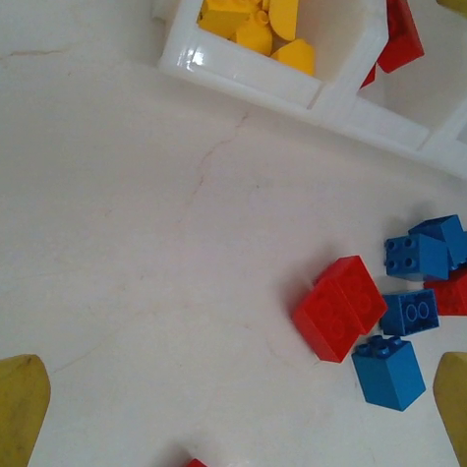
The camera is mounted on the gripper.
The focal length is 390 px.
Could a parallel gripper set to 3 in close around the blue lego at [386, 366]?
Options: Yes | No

Yes

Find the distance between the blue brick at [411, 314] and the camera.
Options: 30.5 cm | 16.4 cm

30.5 cm

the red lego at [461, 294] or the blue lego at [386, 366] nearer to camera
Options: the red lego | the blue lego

the blue lego

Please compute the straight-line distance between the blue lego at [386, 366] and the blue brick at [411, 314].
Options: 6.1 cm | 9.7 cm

6.1 cm

